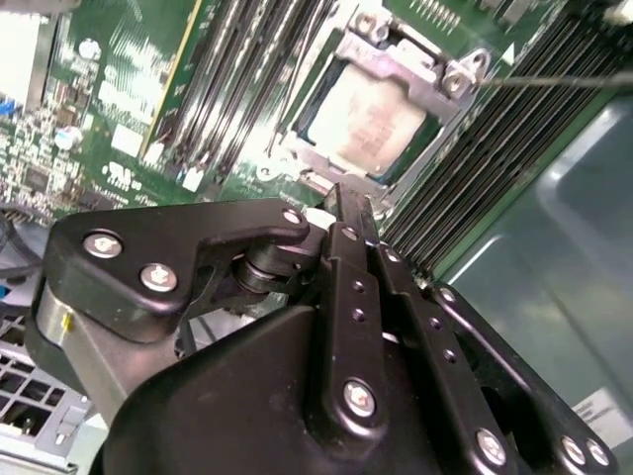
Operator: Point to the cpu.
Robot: 371,124
